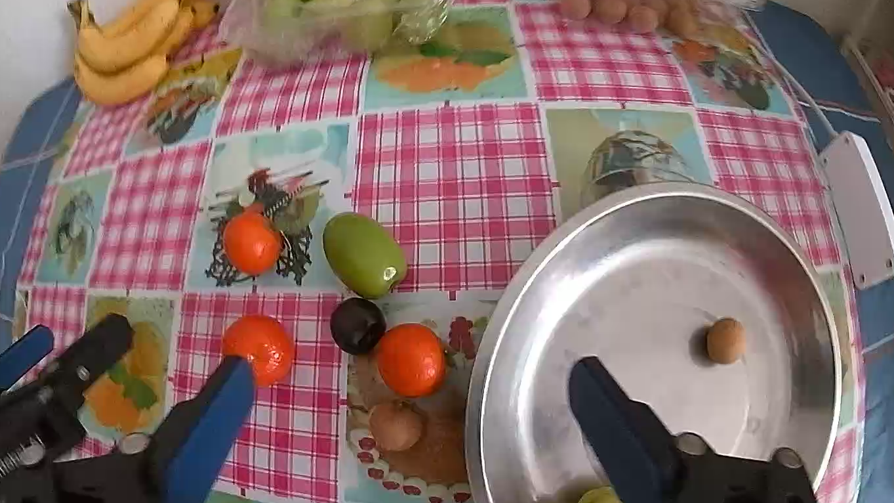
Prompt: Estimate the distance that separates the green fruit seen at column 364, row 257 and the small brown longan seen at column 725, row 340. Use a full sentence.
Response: A string stretched from the green fruit seen at column 364, row 257 to the small brown longan seen at column 725, row 340 would measure 0.203 m.

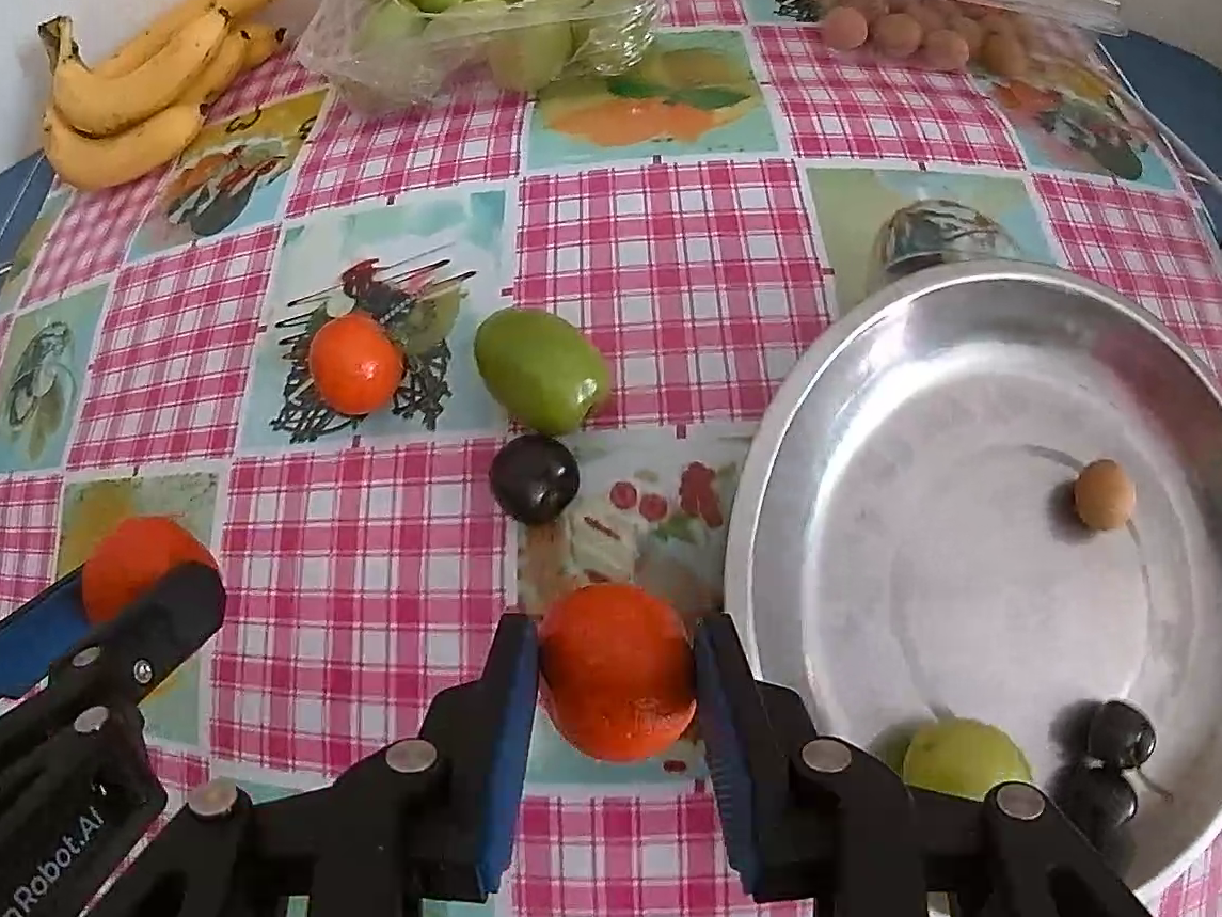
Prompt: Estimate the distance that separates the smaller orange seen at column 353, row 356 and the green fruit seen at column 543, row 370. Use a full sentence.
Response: A string stretched from the smaller orange seen at column 353, row 356 to the green fruit seen at column 543, row 370 would measure 0.072 m.

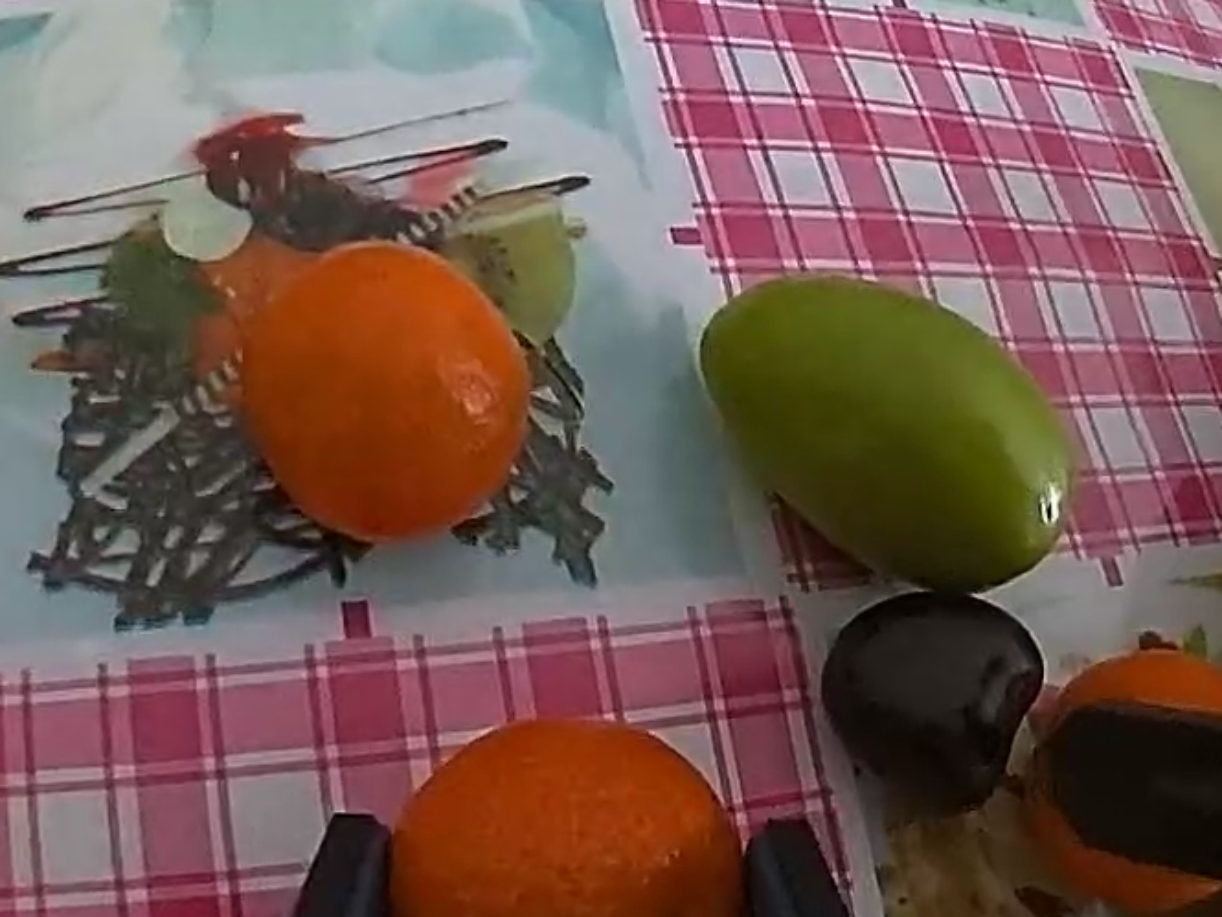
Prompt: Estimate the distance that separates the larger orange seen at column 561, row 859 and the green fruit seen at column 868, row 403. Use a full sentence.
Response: A string stretched from the larger orange seen at column 561, row 859 to the green fruit seen at column 868, row 403 would measure 0.073 m.

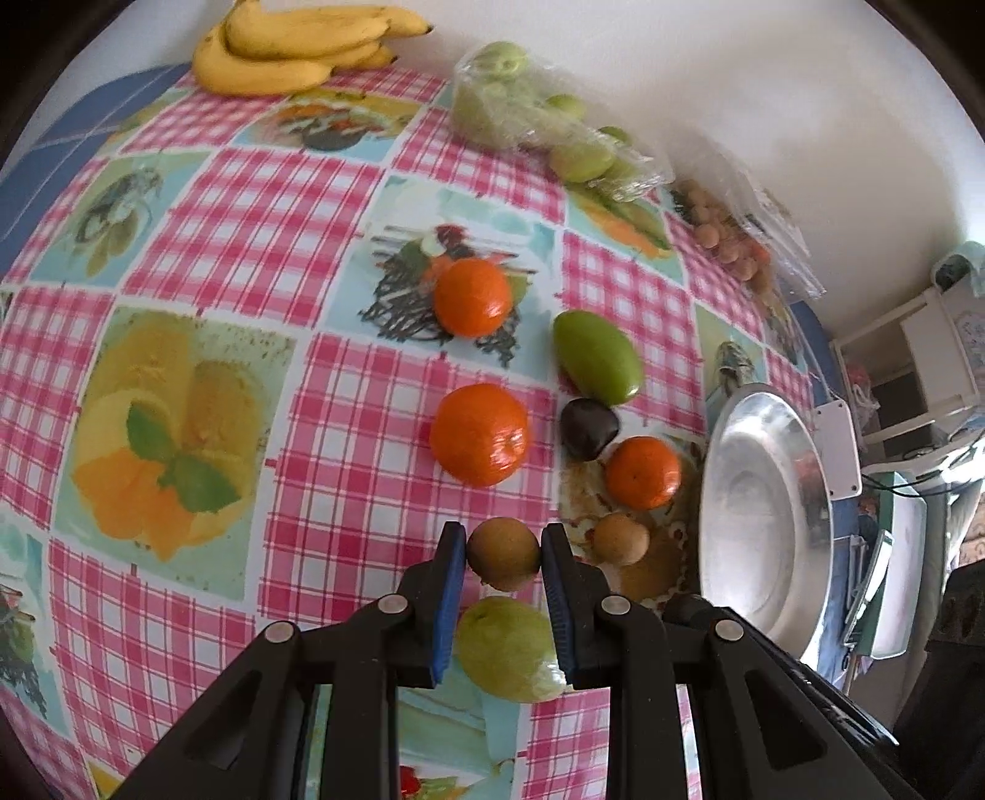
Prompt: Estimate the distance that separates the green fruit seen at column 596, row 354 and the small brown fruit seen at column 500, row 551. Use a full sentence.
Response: A string stretched from the green fruit seen at column 596, row 354 to the small brown fruit seen at column 500, row 551 would measure 0.107 m.

